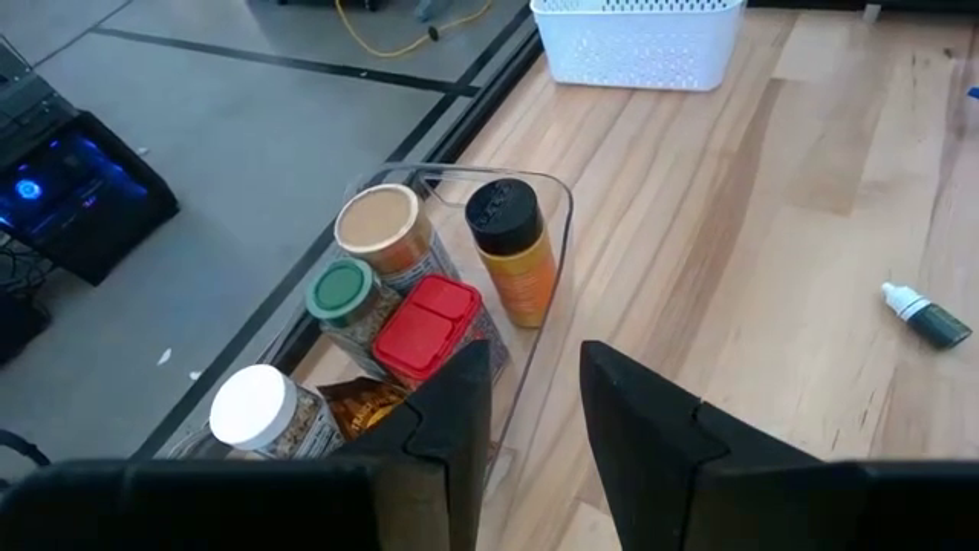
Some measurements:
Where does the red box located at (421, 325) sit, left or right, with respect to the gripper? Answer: Easy: left.
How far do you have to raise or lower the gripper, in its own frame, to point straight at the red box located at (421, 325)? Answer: It's 7.2 cm down.
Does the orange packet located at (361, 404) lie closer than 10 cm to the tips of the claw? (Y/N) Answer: N.
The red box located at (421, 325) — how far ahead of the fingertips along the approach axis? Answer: 17.3 cm or so.
